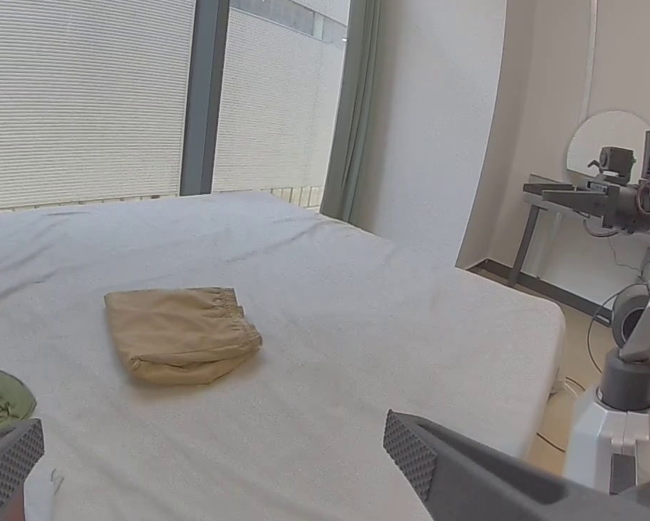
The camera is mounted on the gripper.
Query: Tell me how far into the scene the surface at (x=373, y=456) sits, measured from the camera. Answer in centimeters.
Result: 48 cm
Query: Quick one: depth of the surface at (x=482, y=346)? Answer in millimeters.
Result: 832 mm
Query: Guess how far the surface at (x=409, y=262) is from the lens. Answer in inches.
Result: 50 in
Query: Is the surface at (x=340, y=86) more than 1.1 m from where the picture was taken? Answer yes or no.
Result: yes
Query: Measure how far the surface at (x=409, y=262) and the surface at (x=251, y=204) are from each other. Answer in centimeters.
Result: 75 cm
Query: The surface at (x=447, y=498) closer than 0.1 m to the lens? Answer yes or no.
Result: yes
